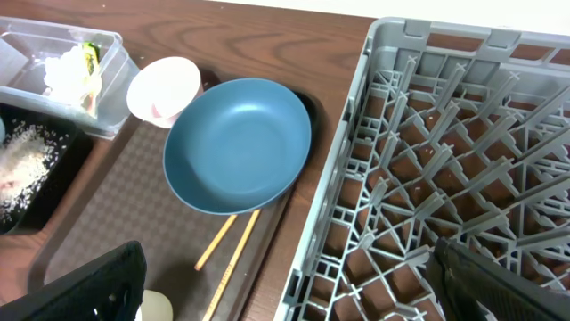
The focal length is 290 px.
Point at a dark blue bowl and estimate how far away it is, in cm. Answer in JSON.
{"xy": [236, 147], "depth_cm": 42.7}
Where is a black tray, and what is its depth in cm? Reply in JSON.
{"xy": [30, 218], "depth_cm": 40.8}
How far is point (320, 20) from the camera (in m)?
0.518
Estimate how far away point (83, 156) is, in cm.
45.9
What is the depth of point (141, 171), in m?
0.442
